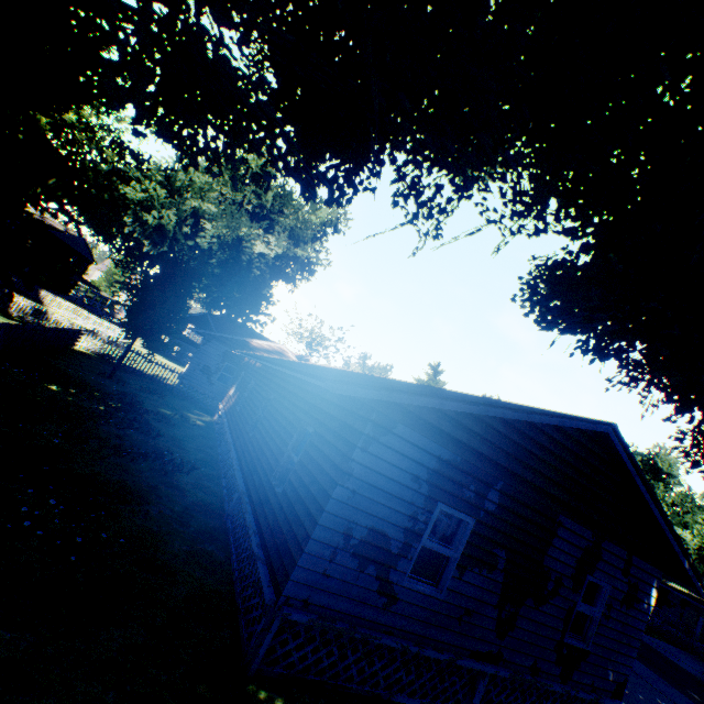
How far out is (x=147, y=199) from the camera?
34.8 meters

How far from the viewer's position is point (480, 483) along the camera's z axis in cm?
706

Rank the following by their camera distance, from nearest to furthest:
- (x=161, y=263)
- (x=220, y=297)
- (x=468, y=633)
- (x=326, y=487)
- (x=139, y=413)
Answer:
(x=326, y=487) < (x=468, y=633) < (x=139, y=413) < (x=161, y=263) < (x=220, y=297)

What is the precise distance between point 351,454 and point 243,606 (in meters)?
3.66

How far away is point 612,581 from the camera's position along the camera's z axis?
8789mm

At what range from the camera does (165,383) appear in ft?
80.1

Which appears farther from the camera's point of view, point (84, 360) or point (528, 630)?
point (84, 360)

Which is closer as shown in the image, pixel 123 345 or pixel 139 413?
pixel 139 413

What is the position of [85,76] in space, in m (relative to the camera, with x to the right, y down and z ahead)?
(-8.21, -8.48, 10.83)

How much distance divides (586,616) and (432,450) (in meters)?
8.87

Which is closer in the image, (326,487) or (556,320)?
(326,487)

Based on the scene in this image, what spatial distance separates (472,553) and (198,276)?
18.3 meters

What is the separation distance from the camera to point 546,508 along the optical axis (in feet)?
25.6

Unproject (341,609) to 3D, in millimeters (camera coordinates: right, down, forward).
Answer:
(-177, 4371, 5965)

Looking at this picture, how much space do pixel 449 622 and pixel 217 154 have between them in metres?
8.78

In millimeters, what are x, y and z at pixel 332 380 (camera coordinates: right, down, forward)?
(-281, 409, 5137)

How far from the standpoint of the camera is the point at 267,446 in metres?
10.2

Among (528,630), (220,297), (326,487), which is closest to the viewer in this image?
(326,487)

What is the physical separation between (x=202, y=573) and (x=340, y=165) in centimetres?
918

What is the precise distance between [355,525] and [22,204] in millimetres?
14845

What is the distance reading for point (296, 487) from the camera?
23.4 feet

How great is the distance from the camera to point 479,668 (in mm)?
7043

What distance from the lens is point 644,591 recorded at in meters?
9.33
